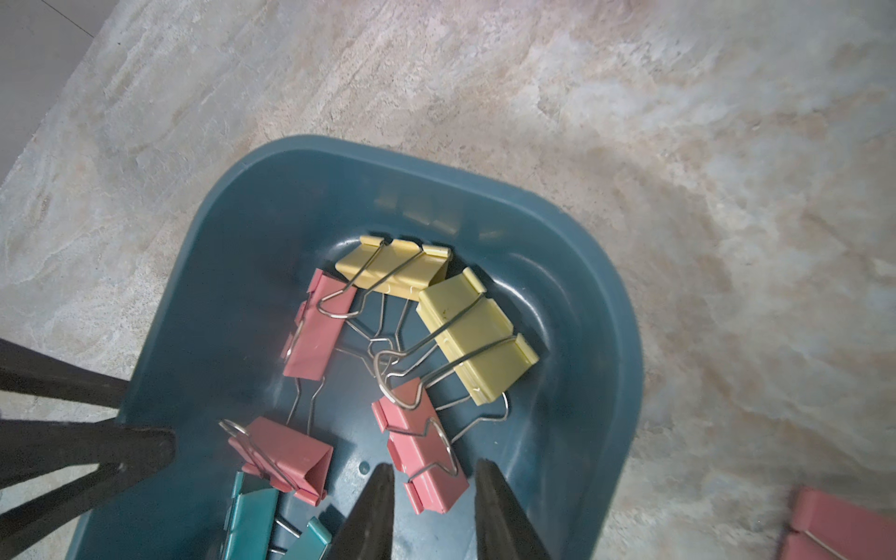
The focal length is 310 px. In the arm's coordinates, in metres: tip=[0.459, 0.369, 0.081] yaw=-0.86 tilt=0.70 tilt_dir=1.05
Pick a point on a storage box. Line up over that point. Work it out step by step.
Storage box: pixel (232, 291)
Where the gripper would land: (467, 437)
Error right in the image ≈ -0.098 m
Error up in the image ≈ 0.061 m
Image right, in the arm's axes = (cos(yaw), sin(yaw)) = (cos(-0.86), sin(-0.86)) = (0.652, -0.758)
Image up, in the arm's axes = (-sin(yaw), cos(yaw)) = (0.758, 0.652)
Move = error right × image right + error up × image up = -0.098 × (0.652, -0.758) + 0.061 × (0.758, 0.652) = (-0.018, 0.114) m
Goal = tip + move = (0.459, 0.369) + (-0.018, 0.114) = (0.441, 0.483) m
Length of the move = √((-0.018)² + 0.114²) = 0.115 m
Lined up already (within 0.02 m)? 0.115 ≥ 0.02, so no
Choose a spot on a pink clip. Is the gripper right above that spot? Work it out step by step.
Pink clip: pixel (422, 460)
Where the gripper would land: (467, 437)
Error right in the image ≈ -0.016 m
Error up in the image ≈ -0.006 m
Image right, in the arm's axes = (cos(yaw), sin(yaw)) = (cos(-0.86), sin(-0.86)) = (0.652, -0.758)
Image up, in the arm's axes = (-sin(yaw), cos(yaw)) = (0.758, 0.652)
Move = error right × image right + error up × image up = -0.016 × (0.652, -0.758) + (-0.006) × (0.758, 0.652) = (-0.015, 0.008) m
Goal = tip + move = (0.459, 0.369) + (-0.015, 0.008) = (0.444, 0.377) m
Length of the move = √((-0.015)² + 0.008²) = 0.017 m
Lined up (within 0.02 m)? 0.017 < 0.02, so yes
